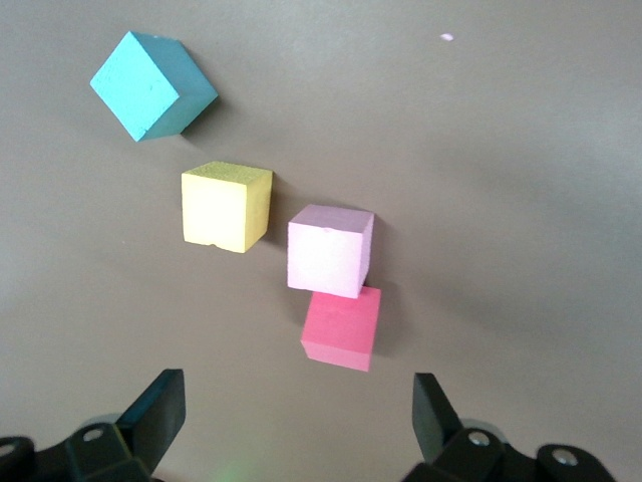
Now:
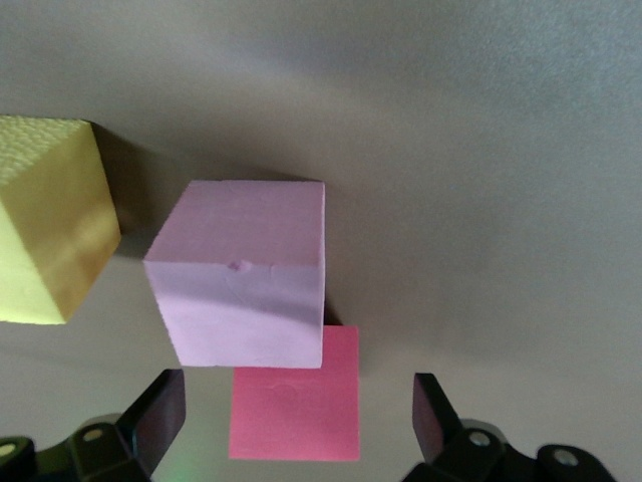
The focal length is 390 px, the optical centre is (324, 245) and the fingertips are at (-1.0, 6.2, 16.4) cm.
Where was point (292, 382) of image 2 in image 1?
[340, 310]
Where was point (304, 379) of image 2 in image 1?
[347, 309]
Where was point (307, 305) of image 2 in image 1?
[354, 254]
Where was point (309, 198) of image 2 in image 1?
[365, 215]
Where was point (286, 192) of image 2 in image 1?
[354, 212]
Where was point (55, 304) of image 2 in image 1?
[244, 240]
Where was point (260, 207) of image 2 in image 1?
[340, 215]
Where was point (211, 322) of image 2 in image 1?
[308, 260]
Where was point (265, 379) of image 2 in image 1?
[326, 306]
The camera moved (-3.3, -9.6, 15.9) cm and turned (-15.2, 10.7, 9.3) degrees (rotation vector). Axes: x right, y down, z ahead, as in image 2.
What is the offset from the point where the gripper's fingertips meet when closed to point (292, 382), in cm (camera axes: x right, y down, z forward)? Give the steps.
Match in image 1: (340, 310)
Lens distortion: small
Without the rotation = (340, 310) rotated by (15.2, -10.7, -9.3) degrees = (269, 209)
Disparity in y = 209 - 382 = -173 px
Pixels from centre = 209 - 245 = -36 px
Depth = (focal length × move down - pixels from centre × move ahead) / disparity = (390 × (-9.6) - (-36) × 15.9) / (-173) = (-3744 - (-572.4)) / (-173) = -3171.6 / (-173) = 18.3 cm
Right of the camera = (x - centre x) × depth / focal length = (292 - 324) × 18.3 / 390 = -1.5 cm
Down from the camera = (y - centre y) × depth / focal length = (382 - 245) × 18.3 / 390 = 6.4 cm
From the fingertips = (right, down, depth) - fingertips = (-1.5, 6.4, 18.3) - (-1.0, 6.2, 16.4) = (-0.5, 0.2, 1.9) cm
If I closed now, would that point be between the fingertips? no
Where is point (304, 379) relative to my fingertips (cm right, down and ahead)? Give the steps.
Match in image 1: (347, 309)
Lens distortion: small
Without the rotation = (347, 309) rotated by (15.2, -10.7, -9.3) degrees = (275, 206)
Disparity in y = 206 - 379 = -173 px
Pixels from centre = 206 - 245 = -39 px
Depth = (focal length × move down - pixels from centre × move ahead) / disparity = (390 × (-9.6) - (-39) × 15.9) / (-173) = (-3744 - (-620.1)) / (-173) = -3123.9 / (-173) = 18.1 cm
Right of the camera = (x - centre x) × depth / focal length = (304 - 324) × 18.1 / 390 = -0.9 cm
Down from the camera = (y - centre y) × depth / focal length = (379 - 245) × 18.1 / 390 = 6.2 cm
From the fingertips = (right, down, depth) - fingertips = (-0.9, 6.2, 18.1) - (-1.0, 6.2, 16.4) = (0.1, 0.0, 1.7) cm
If I closed now, would that point be between the fingertips? no
